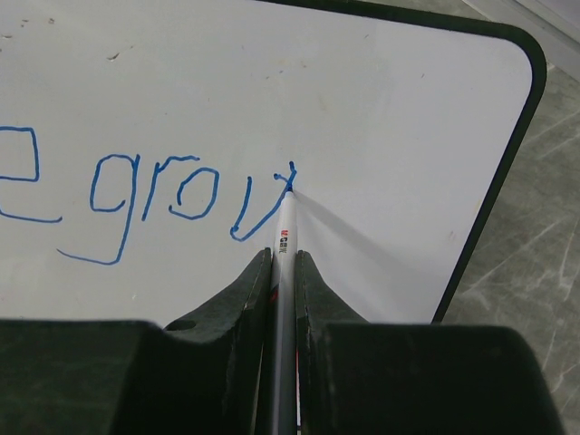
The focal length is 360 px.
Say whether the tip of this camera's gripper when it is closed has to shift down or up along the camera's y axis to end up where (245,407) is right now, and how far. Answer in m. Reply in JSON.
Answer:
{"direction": "down", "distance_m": 0.024}

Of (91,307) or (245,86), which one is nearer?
(245,86)

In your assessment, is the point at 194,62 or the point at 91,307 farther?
the point at 91,307

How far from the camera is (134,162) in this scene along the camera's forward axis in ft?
0.654

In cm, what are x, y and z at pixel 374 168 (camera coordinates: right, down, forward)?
(4.0, -2.4, 18.2)

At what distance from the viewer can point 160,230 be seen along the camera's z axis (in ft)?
0.711

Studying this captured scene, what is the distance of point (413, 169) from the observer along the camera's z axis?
0.589ft

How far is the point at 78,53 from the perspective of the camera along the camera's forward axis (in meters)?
0.177

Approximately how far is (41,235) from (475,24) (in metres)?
0.273

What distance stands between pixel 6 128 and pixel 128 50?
3.58 inches

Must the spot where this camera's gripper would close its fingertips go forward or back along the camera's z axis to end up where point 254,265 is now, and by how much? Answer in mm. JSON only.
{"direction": "back", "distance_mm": 22}

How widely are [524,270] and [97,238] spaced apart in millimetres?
319

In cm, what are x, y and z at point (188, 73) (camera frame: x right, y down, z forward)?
(-5.4, -7.0, 17.5)

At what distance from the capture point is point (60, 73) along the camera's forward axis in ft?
0.598

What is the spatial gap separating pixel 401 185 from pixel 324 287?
0.099m

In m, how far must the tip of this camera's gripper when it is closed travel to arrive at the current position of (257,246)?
0.066

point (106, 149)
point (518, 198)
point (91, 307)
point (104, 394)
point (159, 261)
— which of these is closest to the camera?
point (104, 394)

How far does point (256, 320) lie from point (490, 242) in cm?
25.9

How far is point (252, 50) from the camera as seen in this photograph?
6.55 inches

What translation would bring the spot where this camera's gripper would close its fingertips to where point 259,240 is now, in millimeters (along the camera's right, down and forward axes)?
(-17, -4, 61)

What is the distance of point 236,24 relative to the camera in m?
0.163

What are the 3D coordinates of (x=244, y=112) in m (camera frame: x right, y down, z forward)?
(-0.027, -0.052, 0.179)

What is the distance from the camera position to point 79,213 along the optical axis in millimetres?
219

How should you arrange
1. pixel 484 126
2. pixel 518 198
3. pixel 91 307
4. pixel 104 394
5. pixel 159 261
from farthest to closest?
pixel 518 198 → pixel 91 307 → pixel 159 261 → pixel 484 126 → pixel 104 394

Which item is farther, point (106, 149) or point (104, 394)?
point (106, 149)

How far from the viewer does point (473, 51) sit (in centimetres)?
15.4

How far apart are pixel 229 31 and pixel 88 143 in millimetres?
103
